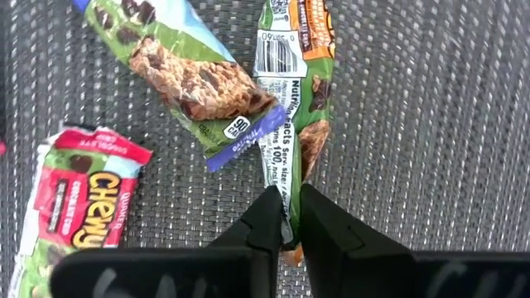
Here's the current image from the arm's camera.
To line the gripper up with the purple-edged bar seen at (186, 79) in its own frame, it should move 4cm to the left and 5cm up.
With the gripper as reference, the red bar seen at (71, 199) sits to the left.
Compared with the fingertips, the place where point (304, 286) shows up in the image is lower.
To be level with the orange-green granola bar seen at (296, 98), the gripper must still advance 1cm.
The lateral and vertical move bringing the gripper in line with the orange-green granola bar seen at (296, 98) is 0cm to the right and 4cm up.
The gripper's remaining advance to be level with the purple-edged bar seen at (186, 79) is 1cm.
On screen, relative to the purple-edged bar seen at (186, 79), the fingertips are lower.
